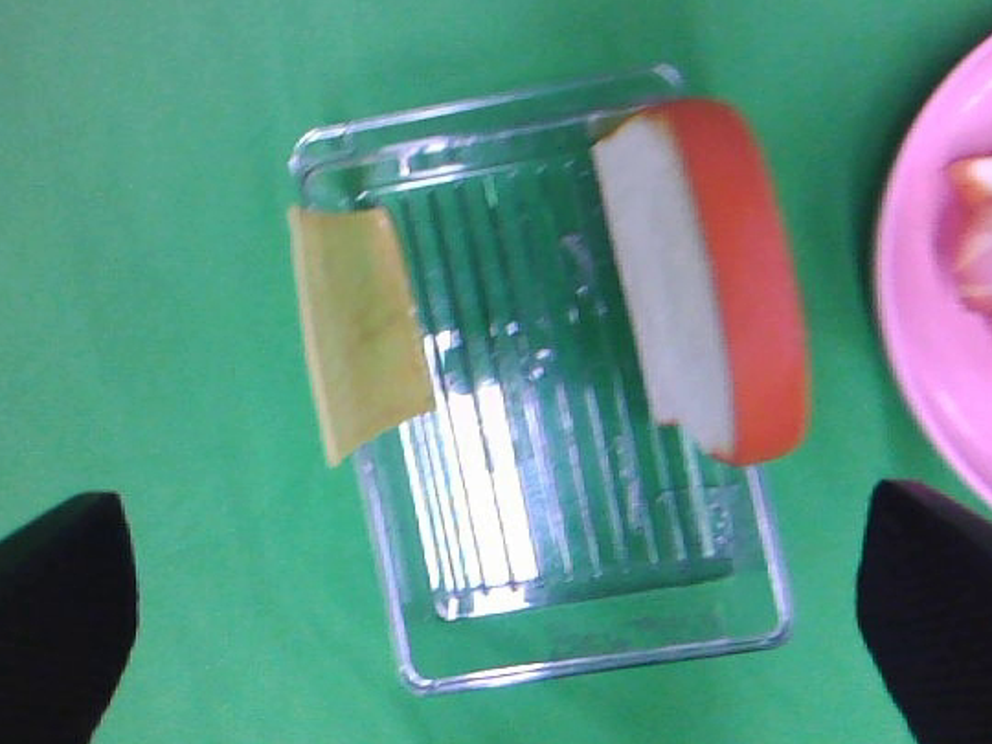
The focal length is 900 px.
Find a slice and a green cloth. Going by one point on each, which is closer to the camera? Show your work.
Slice: pixel (706, 269), depth ≈ 21.9 cm
Green cloth: pixel (122, 72), depth ≈ 36.2 cm
Compare the depths: 21.9 < 36.2
Closer: slice
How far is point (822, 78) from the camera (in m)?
0.346
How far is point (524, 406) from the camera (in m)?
0.353
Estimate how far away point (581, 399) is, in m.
0.352
